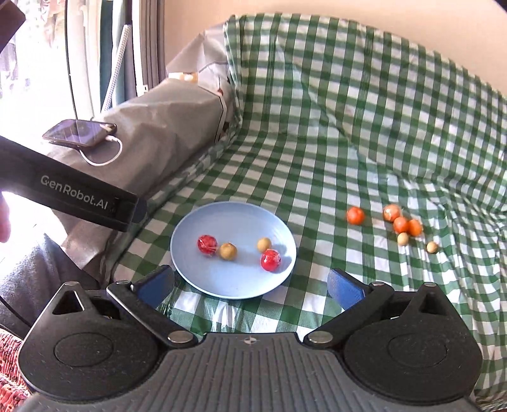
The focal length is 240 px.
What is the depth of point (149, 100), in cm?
45.7
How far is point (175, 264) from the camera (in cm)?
31.6
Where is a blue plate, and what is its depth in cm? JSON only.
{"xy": [236, 223], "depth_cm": 41.7}
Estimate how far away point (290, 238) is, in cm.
38.4
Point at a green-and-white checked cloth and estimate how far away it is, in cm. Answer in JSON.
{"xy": [352, 115], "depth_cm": 60.8}
